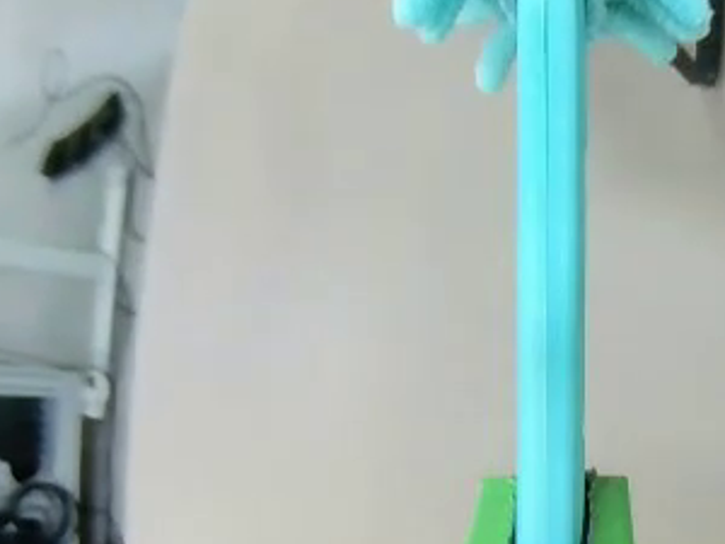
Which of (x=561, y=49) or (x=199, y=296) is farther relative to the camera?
(x=199, y=296)

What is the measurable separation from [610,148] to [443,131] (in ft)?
0.324

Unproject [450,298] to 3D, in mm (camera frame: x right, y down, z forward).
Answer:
(46, 14, 456)

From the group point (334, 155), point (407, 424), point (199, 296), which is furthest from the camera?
point (199, 296)

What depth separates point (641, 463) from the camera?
1.253 feet

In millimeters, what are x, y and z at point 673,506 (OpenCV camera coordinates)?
(138, 107, 370)

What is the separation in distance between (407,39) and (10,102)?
242.3 centimetres

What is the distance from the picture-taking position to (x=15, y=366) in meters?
1.883

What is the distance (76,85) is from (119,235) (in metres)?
0.539

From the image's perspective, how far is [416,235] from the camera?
474mm

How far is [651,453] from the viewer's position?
0.379 metres

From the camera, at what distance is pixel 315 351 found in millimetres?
510

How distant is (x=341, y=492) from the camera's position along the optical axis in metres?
0.489

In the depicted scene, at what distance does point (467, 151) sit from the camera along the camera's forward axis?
1.504ft

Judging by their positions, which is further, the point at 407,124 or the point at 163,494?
the point at 163,494

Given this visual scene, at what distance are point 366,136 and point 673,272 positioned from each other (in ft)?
0.657

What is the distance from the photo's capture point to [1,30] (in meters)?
2.732

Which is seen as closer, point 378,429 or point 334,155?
point 378,429

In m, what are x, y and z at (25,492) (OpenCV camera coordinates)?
(-0.764, 0.475, 1.823)

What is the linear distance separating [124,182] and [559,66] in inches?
82.43

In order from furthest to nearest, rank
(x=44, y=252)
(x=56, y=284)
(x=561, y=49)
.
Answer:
1. (x=56, y=284)
2. (x=44, y=252)
3. (x=561, y=49)

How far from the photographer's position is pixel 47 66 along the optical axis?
2.467m

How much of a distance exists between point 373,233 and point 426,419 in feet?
0.356
